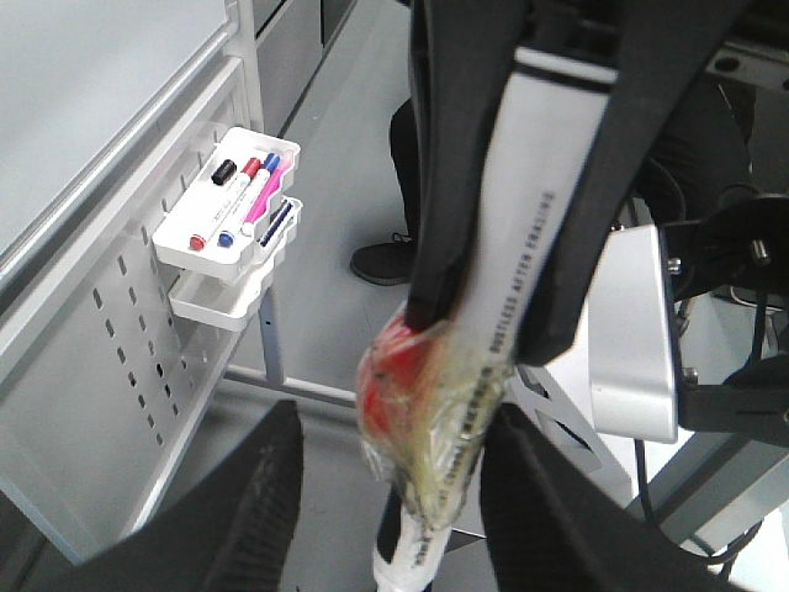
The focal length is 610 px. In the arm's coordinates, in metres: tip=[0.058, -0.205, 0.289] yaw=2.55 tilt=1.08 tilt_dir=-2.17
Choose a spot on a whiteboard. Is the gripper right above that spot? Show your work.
Whiteboard: pixel (83, 62)
Spot straight below the gripper: (392, 447)
Gap right in the picture ≈ -0.210 m
Gap up in the picture ≈ 0.330 m
Picture right, in the arm's axes = (cos(yaw), sin(yaw)) = (cos(2.55), sin(2.55)) = (-0.830, 0.558)
Picture up, in the arm's axes = (-sin(yaw), cos(yaw)) = (-0.558, -0.830)
Move = gap right × picture right + gap up × picture up = -0.210 × (-0.830, 0.558) + 0.330 × (-0.558, -0.830) = (-0.010, -0.391) m
Target = tip + move = (0.058, -0.205) + (-0.010, -0.391) = (0.048, -0.596) m
Distance to move = √((-0.010)² + (-0.391)²) = 0.391 m
Lined up (within 0.02 m)? 0.391 ≥ 0.02, so no
